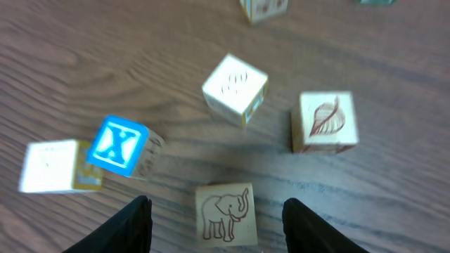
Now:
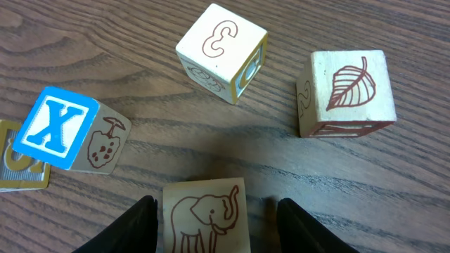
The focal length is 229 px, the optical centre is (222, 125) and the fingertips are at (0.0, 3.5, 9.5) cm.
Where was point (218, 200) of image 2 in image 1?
[234, 198]
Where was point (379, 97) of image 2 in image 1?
[346, 127]
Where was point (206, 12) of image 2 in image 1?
[224, 62]
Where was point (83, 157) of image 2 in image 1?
[136, 168]
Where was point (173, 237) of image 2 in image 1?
[203, 223]
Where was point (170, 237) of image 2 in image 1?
[201, 223]
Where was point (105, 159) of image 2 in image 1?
[147, 169]
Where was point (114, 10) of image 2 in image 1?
[149, 51]
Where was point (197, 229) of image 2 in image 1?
[220, 218]
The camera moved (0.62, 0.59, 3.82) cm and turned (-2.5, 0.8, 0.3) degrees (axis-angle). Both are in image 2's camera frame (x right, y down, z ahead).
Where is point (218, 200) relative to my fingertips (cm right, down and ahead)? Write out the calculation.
Same point in image 1: (234, 198)
Lens distortion: small
Without the rotation = (234, 198) rotated by (2.5, -0.8, -0.3) degrees = (231, 187)
Shift in x = 231 - 218 = 13 px
Pixels from centre = 231 - 222 = 9 px
Depth = (focal length * move right - pixels from centre * move ahead) / shift = (229 * 0.62 - 9 * 3.82) / 13 = (141.98 - 34.38) / 13 = 107.6 / 13 = 8.3 cm
Right of the camera = (x - centre x) * depth / focal length = (218 - 222) * 8.3 / 229 = -0.1 cm
Down from the camera = (y - centre y) * depth / focal length = (200 - 125) * 8.3 / 229 = 2.7 cm
Offset = (right, down, depth) - fingertips = (-0.1, 2.7, 8.3) - (0.0, 3.5, 9.5) = (-0.1, -0.8, -1.2) cm
Is that point where the fingertips would close? maybe
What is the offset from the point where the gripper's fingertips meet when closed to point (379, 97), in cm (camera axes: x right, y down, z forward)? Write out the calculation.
Same point in image 1: (346, 127)
Lens distortion: small
Without the rotation = (346, 127) rotated by (2.5, -0.8, -0.3) degrees = (342, 116)
Shift in x = 342 - 379 = -37 px
Pixels from centre = 342 - 222 = 120 px
Depth = (focal length * move right - pixels from centre * move ahead) / shift = (229 * 0.62 - 120 * 3.82) / (-37) = (141.98 - 458.4) / (-37) = -316.42 / (-37) = 8.6 cm
Right of the camera = (x - centre x) * depth / focal length = (379 - 222) * 8.6 / 229 = 5.9 cm
Down from the camera = (y - centre y) * depth / focal length = (97 - 125) * 8.6 / 229 = -1.1 cm
Offset = (right, down, depth) - fingertips = (5.9, -1.1, 8.6) - (0.0, 3.5, 9.5) = (5.9, -4.6, -0.9) cm
Is that point where the fingertips would close? no
